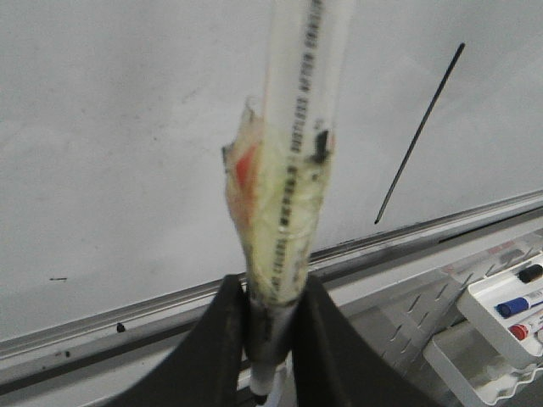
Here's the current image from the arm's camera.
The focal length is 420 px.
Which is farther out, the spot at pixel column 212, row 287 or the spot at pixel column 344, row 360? The spot at pixel column 212, row 287
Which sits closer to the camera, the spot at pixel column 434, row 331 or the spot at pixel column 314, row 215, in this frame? The spot at pixel column 314, row 215
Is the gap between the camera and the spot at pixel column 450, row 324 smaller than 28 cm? No
